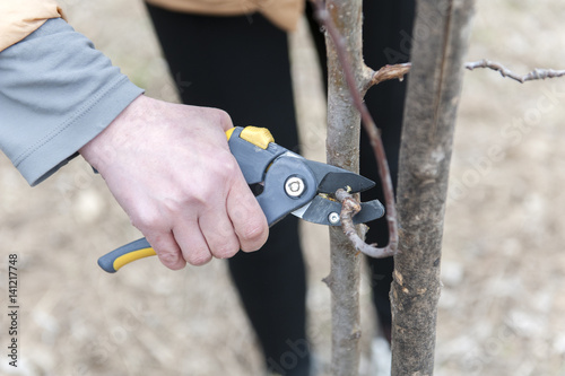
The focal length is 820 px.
1. How far away does the pruning shears at pixel (277, 190) sit from the point where this was shot? No need to be exact.
around 57 centimeters
2. How far away does pixel (115, 145) sit from the point where this was shot? No need to be exact.
around 53 centimeters
3. How far away does pixel (48, 119) sit from the point where this was shot? No need to be exact.
around 53 centimeters
4. How far away does the metal blade at pixel (335, 207) sit from the point where this was shot? No need to be exact.
around 56 centimeters
5. How far away does pixel (446, 47) sit from the point where this was shot? No need to be exact.
around 40 centimeters
6. How far away does pixel (17, 136) sit from the point where this was shot? No need to be exact.
around 53 centimeters
